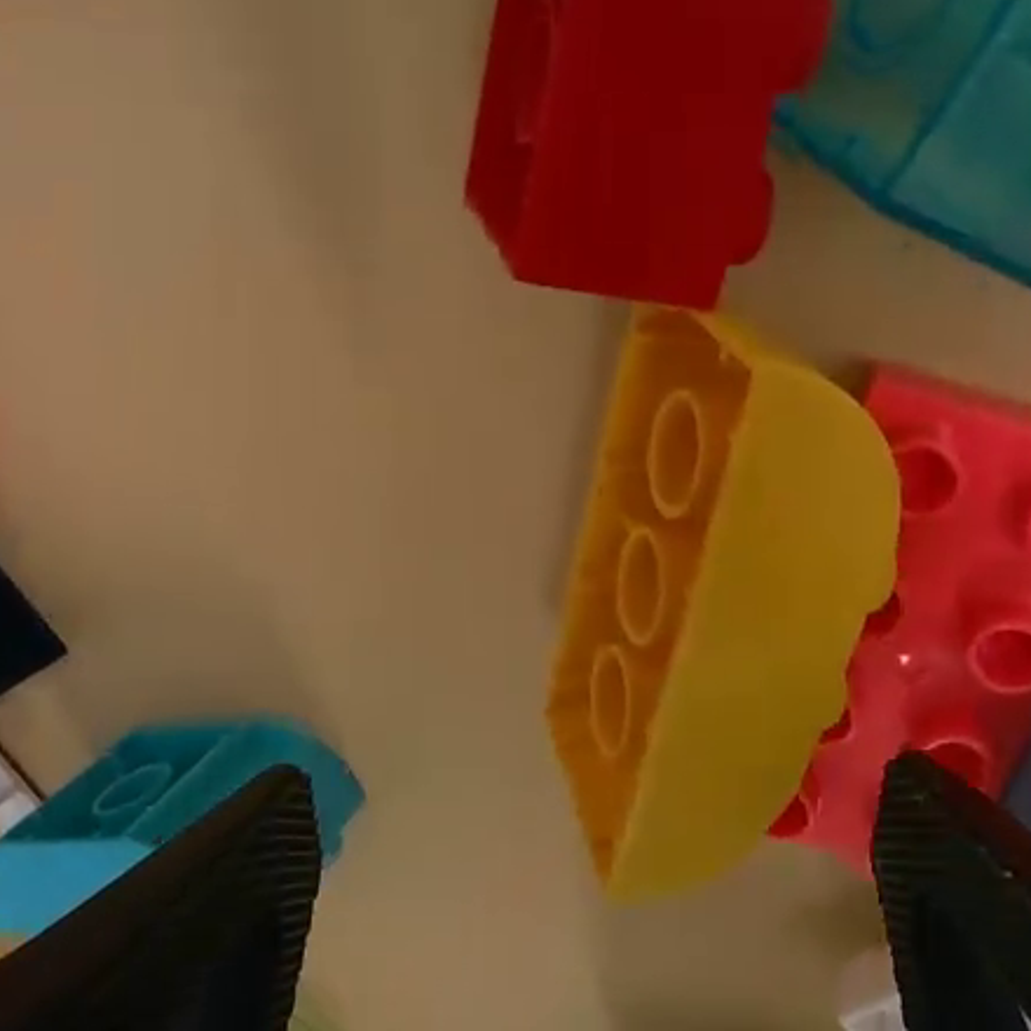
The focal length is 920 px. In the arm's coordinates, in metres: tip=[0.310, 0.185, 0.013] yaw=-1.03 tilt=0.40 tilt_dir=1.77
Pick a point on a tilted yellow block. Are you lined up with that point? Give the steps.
Tilted yellow block: pixel (741, 622)
Where the gripper would land: (601, 804)
Gap right in the image ≈ 0.014 m
Gap up in the image ≈ 0.023 m
Image right, in the arm's axes = (cos(yaw), sin(yaw)) = (cos(-1.03), sin(-1.03)) = (0.515, -0.857)
Image up, in the arm's axes = (-sin(yaw), cos(yaw)) = (0.857, 0.515)
Move = gap right * image right + gap up * image up = 0.014 * (0.515, -0.857) + 0.023 * (0.857, 0.515) = (0.027, 0.000) m
Target = tip + move = (0.310, 0.185) + (0.027, 0.000) = (0.337, 0.185) m
Distance to move = sqrt(0.027^2 + 0.000^2) = 0.027 m
Lined up (within 0.02 m)? 0.027 >= 0.02, so no
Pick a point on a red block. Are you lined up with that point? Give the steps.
Red block: pixel (657, 108)
Where the gripper would land: (601, 804)
Gap right in the image ≈ 0.004 m
Gap up in the image ≈ 0.067 m
Image right, in the arm's axes = (cos(yaw), sin(yaw)) = (cos(-1.03), sin(-1.03)) = (0.515, -0.857)
Image up, in the arm's axes = (-sin(yaw), cos(yaw)) = (0.857, 0.515)
Move = gap right * image right + gap up * image up = 0.004 * (0.515, -0.857) + 0.067 * (0.857, 0.515) = (0.059, 0.031) m
Target = tip + move = (0.310, 0.185) + (0.059, 0.031) = (0.369, 0.216) m
Distance to move = sqrt(0.059^2 + 0.031^2) = 0.067 m
Lined up (within 0.02 m)? 0.067 >= 0.02, so no
